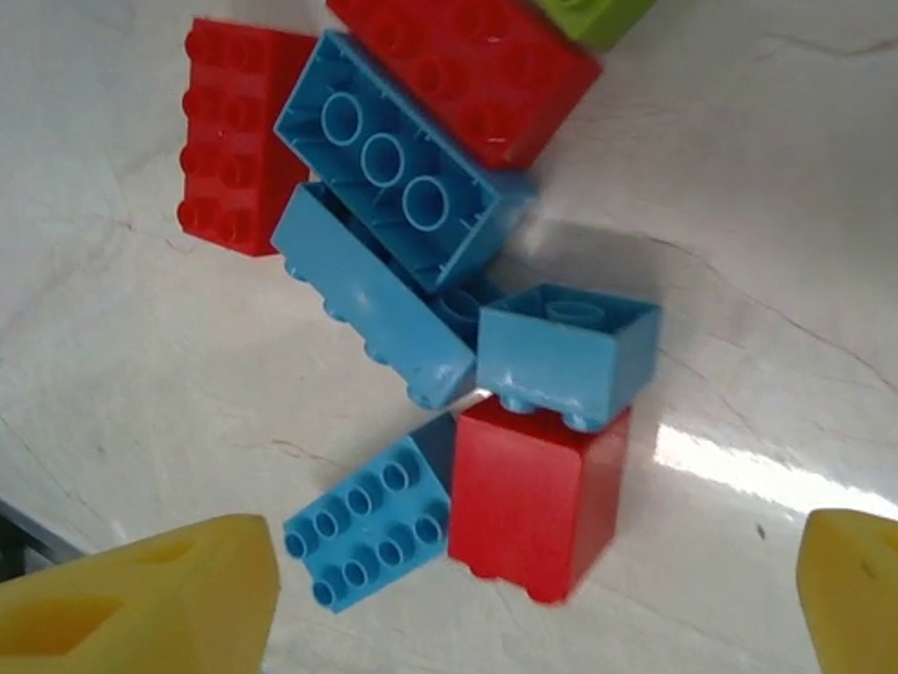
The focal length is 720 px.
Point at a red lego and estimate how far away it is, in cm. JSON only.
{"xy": [472, 50], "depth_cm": 16.1}
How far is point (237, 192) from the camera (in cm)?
20.3
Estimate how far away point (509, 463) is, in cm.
16.0
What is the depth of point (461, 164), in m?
0.16
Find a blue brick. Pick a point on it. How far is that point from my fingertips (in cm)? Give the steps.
Where the fingertips would meet: pixel (534, 549), depth ≈ 9.3 cm
Blue brick: pixel (441, 212), depth ≈ 17.4 cm
Forward = object depth − fingertip depth = 17.4 − 9.3 = 8.1 cm
Right of the fingertips ≈ -2.1 cm
Down from the fingertips ≈ -5.1 cm
Straight-line distance = √(forward² + right² + down²) = √(8.1² + (-2.1)² + (-5.1)²) = 9.8 cm
